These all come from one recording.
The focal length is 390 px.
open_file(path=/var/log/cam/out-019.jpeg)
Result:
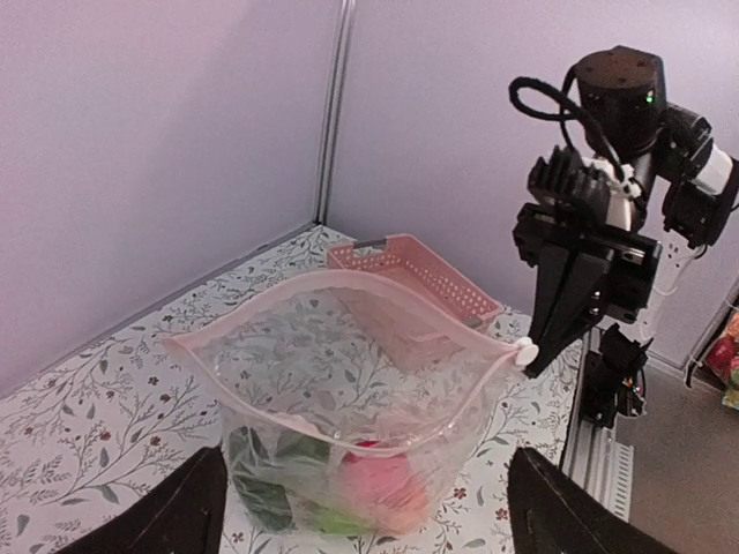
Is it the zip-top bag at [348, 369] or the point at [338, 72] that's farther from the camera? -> Between the zip-top bag at [348, 369] and the point at [338, 72], the object deeper in the scene is the point at [338, 72].
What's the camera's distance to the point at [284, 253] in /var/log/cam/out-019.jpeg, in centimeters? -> The depth of the point at [284, 253] in /var/log/cam/out-019.jpeg is 87.7 centimeters.
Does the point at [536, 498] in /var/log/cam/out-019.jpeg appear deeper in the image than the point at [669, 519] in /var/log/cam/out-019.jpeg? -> no
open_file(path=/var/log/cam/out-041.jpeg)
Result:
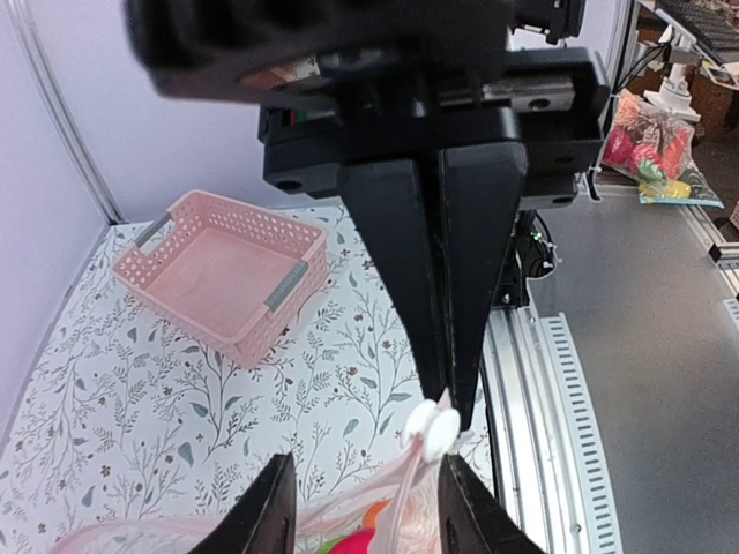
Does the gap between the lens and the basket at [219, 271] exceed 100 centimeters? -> no
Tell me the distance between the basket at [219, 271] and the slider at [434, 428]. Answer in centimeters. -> The vector from the basket at [219, 271] to the slider at [434, 428] has a length of 56.9 centimeters.
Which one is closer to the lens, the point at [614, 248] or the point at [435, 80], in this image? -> Measured from the camera, the closer of the point at [614, 248] and the point at [435, 80] is the point at [435, 80].
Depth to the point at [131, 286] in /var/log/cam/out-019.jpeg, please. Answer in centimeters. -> Looking through the camera, the point at [131, 286] in /var/log/cam/out-019.jpeg is about 60.9 centimeters away.
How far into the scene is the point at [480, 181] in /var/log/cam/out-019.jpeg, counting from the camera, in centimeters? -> The point at [480, 181] in /var/log/cam/out-019.jpeg sits 82.2 centimeters from the camera.
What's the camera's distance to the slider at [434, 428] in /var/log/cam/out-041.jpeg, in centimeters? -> Seen from the camera, the slider at [434, 428] in /var/log/cam/out-041.jpeg lies at a depth of 9.3 centimeters.
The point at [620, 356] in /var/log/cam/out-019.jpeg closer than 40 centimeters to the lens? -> no
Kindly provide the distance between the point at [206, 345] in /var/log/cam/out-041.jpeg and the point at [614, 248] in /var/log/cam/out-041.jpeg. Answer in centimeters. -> The straight-line distance between the point at [206, 345] in /var/log/cam/out-041.jpeg and the point at [614, 248] in /var/log/cam/out-041.jpeg is 66.1 centimeters.
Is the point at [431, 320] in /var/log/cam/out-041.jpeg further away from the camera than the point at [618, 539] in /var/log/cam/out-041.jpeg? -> no
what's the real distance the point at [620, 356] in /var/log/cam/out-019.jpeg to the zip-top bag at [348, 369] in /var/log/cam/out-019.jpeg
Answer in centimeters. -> A straight line from the point at [620, 356] in /var/log/cam/out-019.jpeg to the zip-top bag at [348, 369] in /var/log/cam/out-019.jpeg would be 45.9 centimeters long.
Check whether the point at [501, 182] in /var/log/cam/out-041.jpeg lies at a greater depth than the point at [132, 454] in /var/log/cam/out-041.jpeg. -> no
